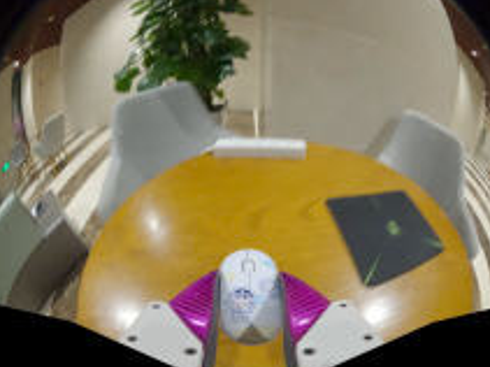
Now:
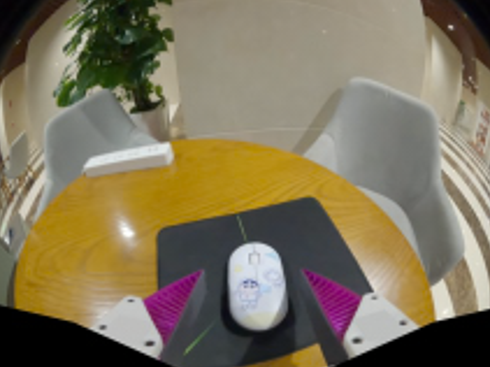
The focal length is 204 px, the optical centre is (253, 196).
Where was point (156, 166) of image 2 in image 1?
[293, 156]
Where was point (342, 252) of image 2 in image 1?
[423, 219]
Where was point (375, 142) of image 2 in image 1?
[418, 164]
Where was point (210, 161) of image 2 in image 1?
[334, 160]
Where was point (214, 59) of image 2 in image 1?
[305, 78]
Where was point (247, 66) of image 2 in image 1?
[329, 89]
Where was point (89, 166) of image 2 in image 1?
[221, 144]
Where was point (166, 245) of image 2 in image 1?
[333, 207]
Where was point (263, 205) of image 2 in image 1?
[379, 191]
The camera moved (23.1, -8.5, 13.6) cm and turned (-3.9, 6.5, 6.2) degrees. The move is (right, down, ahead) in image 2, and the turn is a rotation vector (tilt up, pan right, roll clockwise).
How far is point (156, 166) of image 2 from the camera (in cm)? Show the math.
Match in image 1: (293, 156)
Lens distortion: too large to triangulate
Depth by eye ≈ 38.2 cm
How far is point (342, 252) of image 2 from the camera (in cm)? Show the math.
Match in image 1: (423, 219)
Lens distortion: too large to triangulate
Depth by eye ≈ 24.4 cm
